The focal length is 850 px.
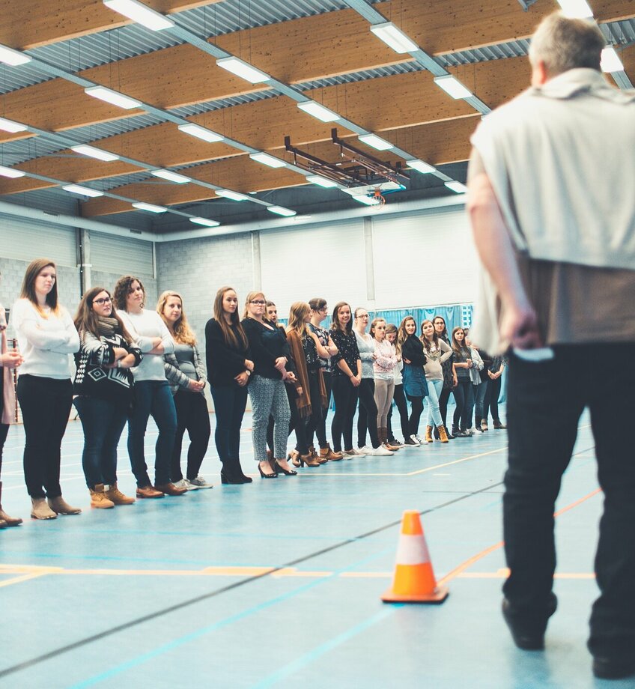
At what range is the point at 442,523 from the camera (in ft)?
14.3

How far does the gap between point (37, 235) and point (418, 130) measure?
9.93 meters

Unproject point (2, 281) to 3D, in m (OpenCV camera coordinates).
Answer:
(-7.52, -1.49, 20.36)

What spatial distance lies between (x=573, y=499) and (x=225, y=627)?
296 cm

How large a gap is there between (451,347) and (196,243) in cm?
1497

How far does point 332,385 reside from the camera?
8.35 meters

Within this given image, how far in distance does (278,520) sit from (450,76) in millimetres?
9616

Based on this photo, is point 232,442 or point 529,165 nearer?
point 529,165

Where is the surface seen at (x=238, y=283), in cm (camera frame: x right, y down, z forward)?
(-226, -174, 2434)

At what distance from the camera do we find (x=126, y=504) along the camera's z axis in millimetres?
5609

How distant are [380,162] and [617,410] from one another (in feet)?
55.1

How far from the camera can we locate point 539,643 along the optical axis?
2270mm

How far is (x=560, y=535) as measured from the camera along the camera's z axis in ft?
12.8

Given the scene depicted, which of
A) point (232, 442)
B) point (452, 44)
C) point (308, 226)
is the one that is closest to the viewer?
point (232, 442)

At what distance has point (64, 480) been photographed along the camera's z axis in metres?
7.33

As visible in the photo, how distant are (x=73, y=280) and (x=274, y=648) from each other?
820 inches

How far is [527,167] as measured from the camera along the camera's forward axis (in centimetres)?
204

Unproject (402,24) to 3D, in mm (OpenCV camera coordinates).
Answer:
(1131, -4259, 11344)

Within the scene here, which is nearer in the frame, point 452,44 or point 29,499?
point 29,499

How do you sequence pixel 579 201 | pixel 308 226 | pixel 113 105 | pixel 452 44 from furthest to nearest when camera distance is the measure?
pixel 308 226 → pixel 113 105 → pixel 452 44 → pixel 579 201

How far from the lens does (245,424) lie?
16.7 m

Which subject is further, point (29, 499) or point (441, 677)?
point (29, 499)

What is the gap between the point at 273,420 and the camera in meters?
7.17
